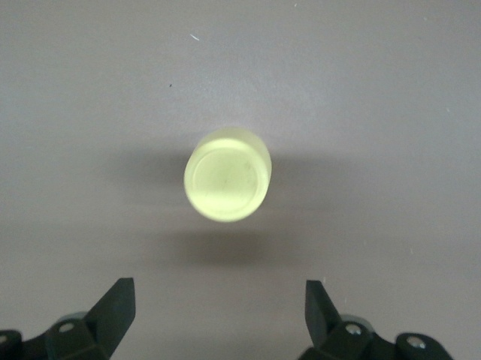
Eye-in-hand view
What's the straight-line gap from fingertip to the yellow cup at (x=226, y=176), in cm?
The distance from the fingertips to the yellow cup at (x=226, y=176) is 7 cm.

